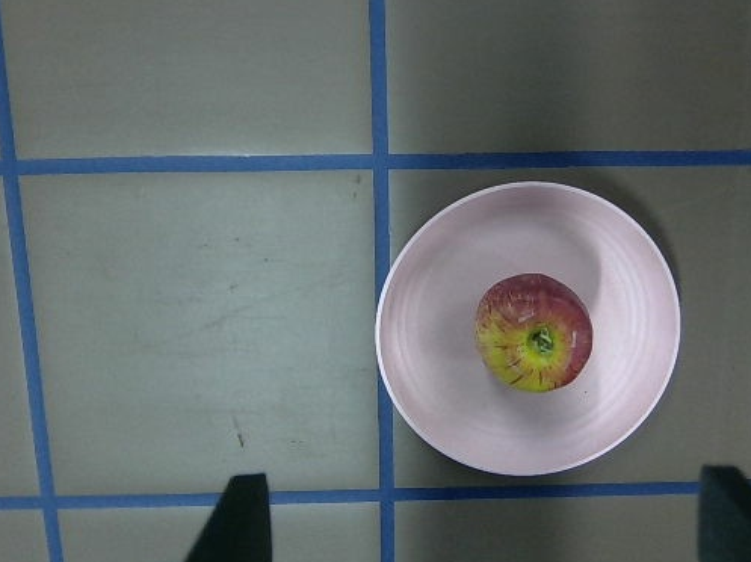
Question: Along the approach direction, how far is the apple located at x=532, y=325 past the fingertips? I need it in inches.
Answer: 9.8 in

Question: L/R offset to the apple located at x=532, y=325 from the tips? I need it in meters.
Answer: right 0.051 m

